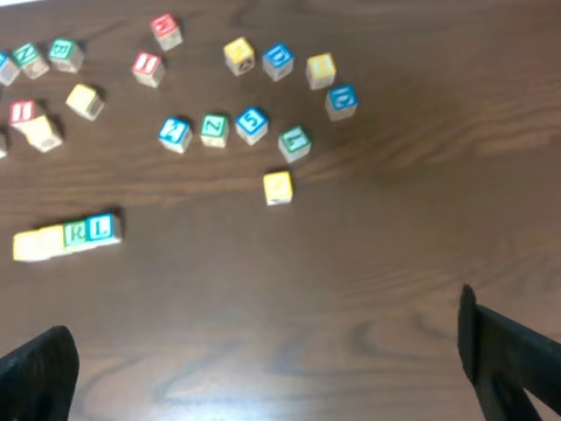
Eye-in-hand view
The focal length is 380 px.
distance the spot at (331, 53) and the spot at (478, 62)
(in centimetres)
Straight line: 20.4 centimetres.

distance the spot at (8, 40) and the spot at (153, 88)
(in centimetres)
Straight line: 24.0 centimetres.

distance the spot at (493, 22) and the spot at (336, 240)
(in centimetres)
Straight line: 39.4 centimetres.

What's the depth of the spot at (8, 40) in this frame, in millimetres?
Depth: 530 millimetres.

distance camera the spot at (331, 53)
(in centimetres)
About 53.7 centimetres.

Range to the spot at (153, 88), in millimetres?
517 millimetres, roughly.

